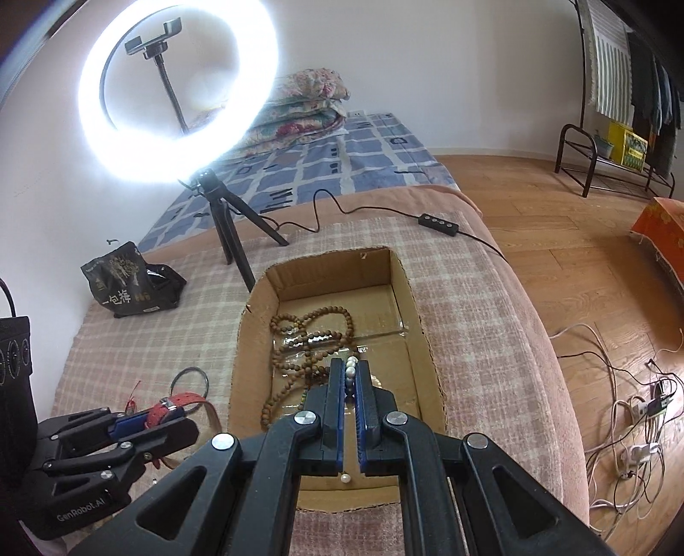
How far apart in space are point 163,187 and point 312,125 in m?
0.673

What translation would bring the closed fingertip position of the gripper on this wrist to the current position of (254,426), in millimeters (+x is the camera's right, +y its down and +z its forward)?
(-88, 88, 92)

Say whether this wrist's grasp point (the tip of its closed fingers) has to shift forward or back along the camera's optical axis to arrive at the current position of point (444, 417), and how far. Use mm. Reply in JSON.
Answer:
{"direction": "forward", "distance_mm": 39}

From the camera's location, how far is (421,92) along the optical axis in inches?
44.34

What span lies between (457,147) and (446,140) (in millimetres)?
86

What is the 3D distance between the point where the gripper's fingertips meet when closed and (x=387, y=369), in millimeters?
149

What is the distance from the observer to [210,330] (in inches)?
13.96

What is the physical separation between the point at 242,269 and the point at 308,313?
0.425 feet

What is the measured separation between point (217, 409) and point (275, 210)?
43.0 cm

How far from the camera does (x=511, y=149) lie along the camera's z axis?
131.0cm

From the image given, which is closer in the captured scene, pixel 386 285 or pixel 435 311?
pixel 435 311

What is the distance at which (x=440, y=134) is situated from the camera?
1.326 meters

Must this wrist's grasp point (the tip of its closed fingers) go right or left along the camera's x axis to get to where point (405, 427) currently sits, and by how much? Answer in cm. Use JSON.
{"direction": "right", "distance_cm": 1.8}

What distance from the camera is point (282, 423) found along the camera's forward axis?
0.245ft

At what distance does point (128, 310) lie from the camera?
408mm

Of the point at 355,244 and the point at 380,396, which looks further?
the point at 355,244

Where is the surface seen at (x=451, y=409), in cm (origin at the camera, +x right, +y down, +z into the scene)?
(10.6, 11.1, 22.8)

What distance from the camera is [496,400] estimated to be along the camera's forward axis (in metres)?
0.221

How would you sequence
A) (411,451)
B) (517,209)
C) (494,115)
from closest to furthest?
1. (411,451)
2. (517,209)
3. (494,115)

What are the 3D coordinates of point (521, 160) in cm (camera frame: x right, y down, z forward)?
(119.6, -92.4, 129.7)

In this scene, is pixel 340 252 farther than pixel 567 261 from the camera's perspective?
No

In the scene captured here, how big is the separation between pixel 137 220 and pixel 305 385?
91.2cm

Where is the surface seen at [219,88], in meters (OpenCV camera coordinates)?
(-0.713, -1.192, 1.021)

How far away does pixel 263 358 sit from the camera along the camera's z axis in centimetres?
28.2

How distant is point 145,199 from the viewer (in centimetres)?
74.2

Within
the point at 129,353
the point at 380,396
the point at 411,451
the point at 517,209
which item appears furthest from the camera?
the point at 517,209

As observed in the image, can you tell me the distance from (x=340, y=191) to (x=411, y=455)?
599 mm
